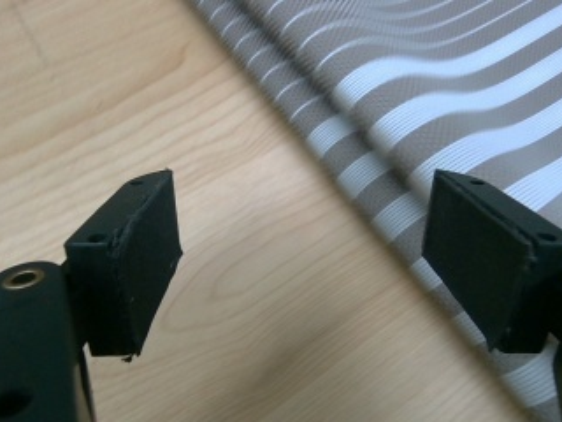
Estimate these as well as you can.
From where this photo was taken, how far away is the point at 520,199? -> Around 14.4 centimeters.
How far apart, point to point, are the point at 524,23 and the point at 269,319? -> Around 21.9 centimeters.
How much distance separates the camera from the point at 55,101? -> Around 19.5 centimeters.
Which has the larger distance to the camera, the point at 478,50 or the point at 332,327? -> The point at 478,50.
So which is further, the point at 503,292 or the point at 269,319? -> The point at 269,319.
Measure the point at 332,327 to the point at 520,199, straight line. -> Around 8.7 centimeters.
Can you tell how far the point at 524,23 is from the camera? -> Around 21.7 centimeters.
